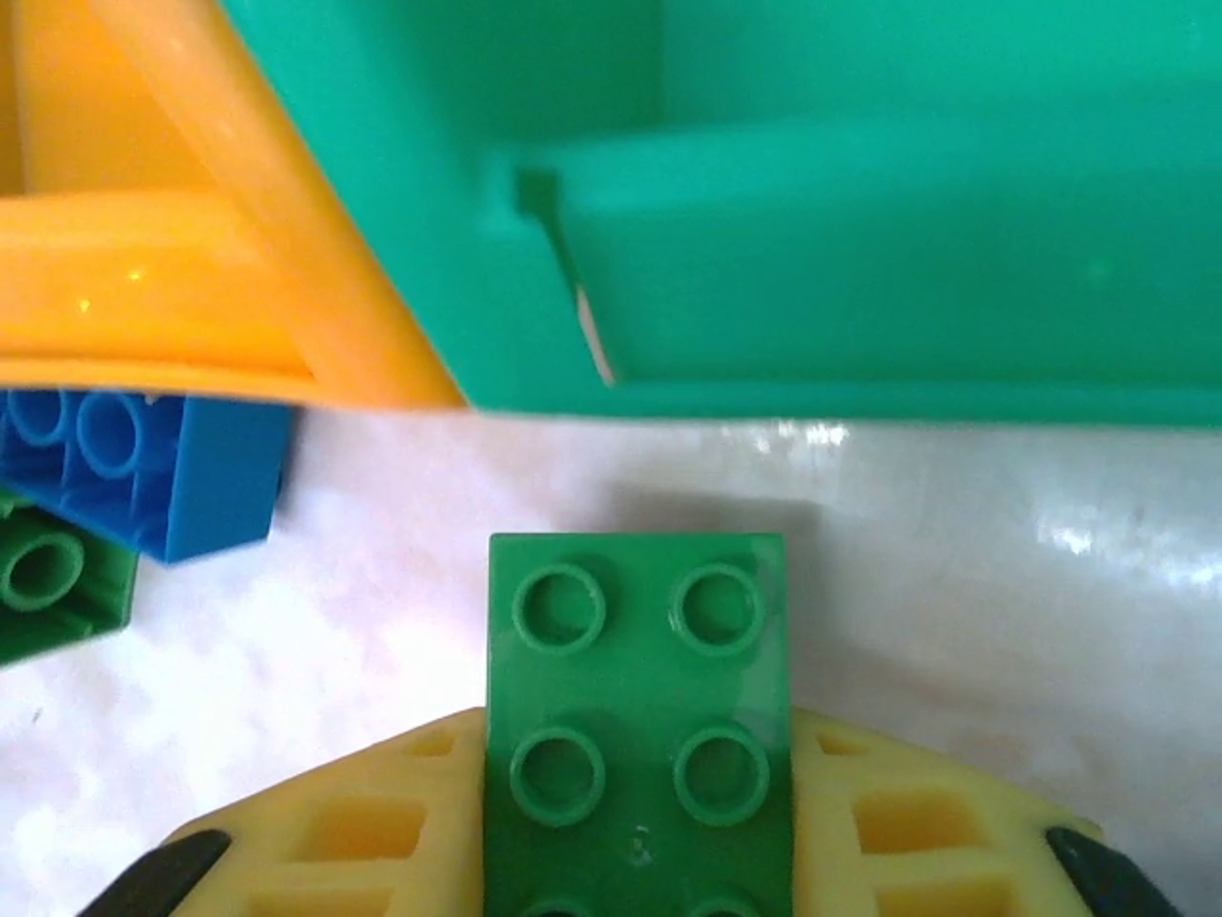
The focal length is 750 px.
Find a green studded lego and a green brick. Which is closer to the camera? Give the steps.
Green studded lego: pixel (638, 793), depth ~ 7.5 cm
Green brick: pixel (65, 581), depth ~ 13.4 cm
Depths: 7.5 < 13.4
Closer to the camera: green studded lego
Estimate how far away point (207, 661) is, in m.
0.140
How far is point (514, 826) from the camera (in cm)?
7.0
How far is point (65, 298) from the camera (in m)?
0.083
